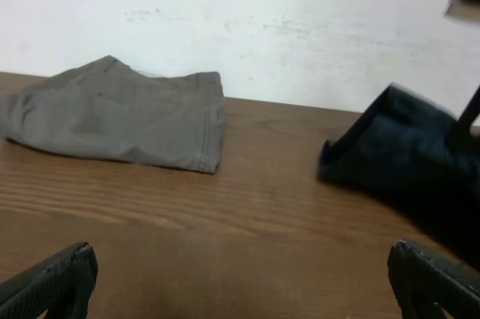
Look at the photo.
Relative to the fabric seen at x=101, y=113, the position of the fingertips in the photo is lower.
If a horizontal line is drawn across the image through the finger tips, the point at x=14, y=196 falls above it.
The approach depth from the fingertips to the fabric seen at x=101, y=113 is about 33.3 cm.
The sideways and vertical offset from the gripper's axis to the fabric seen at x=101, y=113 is 19.5 cm to the left and 7.3 cm down.
